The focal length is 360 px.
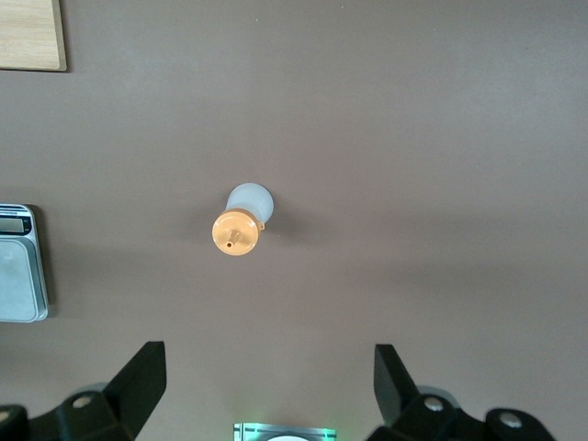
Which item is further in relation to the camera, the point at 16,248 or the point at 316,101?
the point at 16,248

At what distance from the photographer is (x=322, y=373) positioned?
0.635 meters

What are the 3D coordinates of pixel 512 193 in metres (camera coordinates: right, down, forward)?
(0.330, -0.044, 0.540)

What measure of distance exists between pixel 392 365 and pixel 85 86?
0.582m

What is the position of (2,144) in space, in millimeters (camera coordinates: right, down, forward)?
(-457, -120, 548)

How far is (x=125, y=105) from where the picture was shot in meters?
0.526

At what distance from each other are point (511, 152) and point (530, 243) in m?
0.152

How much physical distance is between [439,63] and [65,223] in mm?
628

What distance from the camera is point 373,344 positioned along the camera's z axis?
0.616m

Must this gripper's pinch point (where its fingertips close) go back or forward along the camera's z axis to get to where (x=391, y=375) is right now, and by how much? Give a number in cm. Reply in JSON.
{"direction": "back", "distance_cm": 4.2}

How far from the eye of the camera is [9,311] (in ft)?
1.913

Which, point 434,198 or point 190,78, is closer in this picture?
point 190,78

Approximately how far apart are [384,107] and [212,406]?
1.984ft

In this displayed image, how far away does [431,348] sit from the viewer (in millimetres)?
614

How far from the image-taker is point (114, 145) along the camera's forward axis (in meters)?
0.542

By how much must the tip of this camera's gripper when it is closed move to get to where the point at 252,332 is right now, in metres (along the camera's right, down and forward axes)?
(-0.066, 0.132, 0.454)

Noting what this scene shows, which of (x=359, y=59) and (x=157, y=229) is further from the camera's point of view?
(x=157, y=229)

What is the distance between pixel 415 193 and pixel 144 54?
449 millimetres

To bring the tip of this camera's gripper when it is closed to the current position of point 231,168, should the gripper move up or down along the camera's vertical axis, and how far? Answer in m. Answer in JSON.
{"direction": "up", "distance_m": 0.142}

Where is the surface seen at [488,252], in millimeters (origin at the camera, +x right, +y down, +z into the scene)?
(307, 48, 565)

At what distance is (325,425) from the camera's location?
66.6 cm

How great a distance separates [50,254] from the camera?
594 mm

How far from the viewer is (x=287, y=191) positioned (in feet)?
1.810

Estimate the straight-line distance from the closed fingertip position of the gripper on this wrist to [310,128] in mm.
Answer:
414

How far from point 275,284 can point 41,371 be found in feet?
1.562
